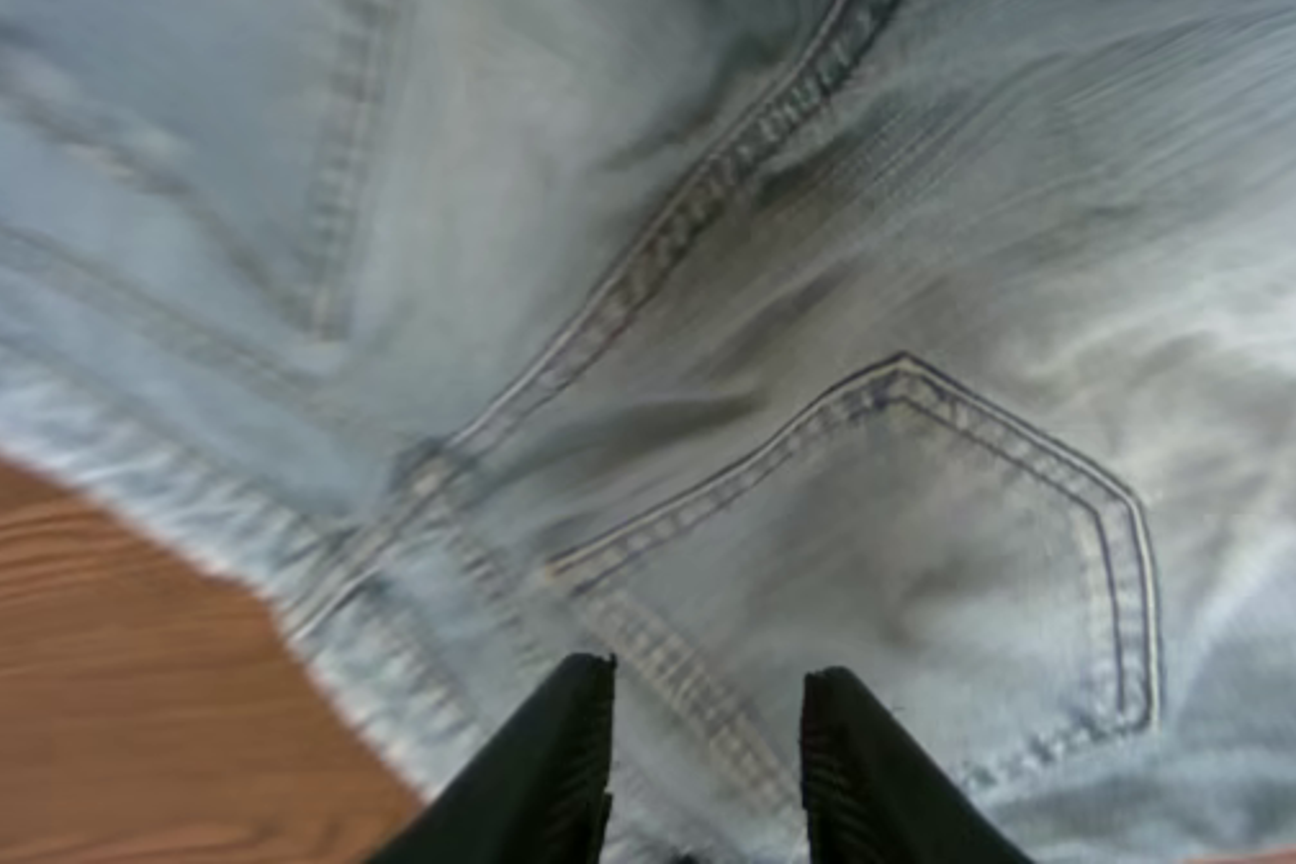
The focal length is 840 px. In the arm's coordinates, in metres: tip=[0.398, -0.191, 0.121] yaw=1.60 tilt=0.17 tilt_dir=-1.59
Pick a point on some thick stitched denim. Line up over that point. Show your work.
Thick stitched denim: at (729, 309)
Where the gripper would land: (796, 331)
Error right in the image ≈ -0.017 m
Error up in the image ≈ 0.003 m
Image right, in the arm's axes = (cos(yaw), sin(yaw)) = (cos(1.60), sin(1.60)) = (-0.029, 1.000)
Image up, in the arm's axes = (-sin(yaw), cos(yaw)) = (-1.000, -0.029)
Move = error right * image right + error up * image up = -0.017 * (-0.029, 1.000) + 0.003 * (-1.000, -0.029) = (-0.003, -0.017) m
Goal = tip + move = (0.398, -0.191) + (-0.003, -0.017) = (0.395, -0.208) m
Distance to move = sqrt((-0.003)^2 + (-0.017)^2) = 0.017 m
Already lined up (within 0.02 m)? 0.017 < 0.02, so yes
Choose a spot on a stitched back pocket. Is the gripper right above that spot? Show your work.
Stitched back pocket: at (911, 546)
Where the gripper would land: (796, 331)
Error right in the image ≈ 0.033 m
Error up in the image ≈ -0.060 m
Image right, in the arm's axes = (cos(yaw), sin(yaw)) = (cos(1.60), sin(1.60)) = (-0.029, 1.000)
Image up, in the arm's axes = (-sin(yaw), cos(yaw)) = (-1.000, -0.029)
Move = error right * image right + error up * image up = 0.033 * (-0.029, 1.000) + (-0.060) * (-1.000, -0.029) = (0.059, 0.035) m
Goal = tip + move = (0.398, -0.191) + (0.059, 0.035) = (0.457, -0.156) m
Distance to move = sqrt(0.059^2 + 0.035^2) = 0.069 m
Lined up (within 0.02 m)? 0.069 >= 0.02, so no
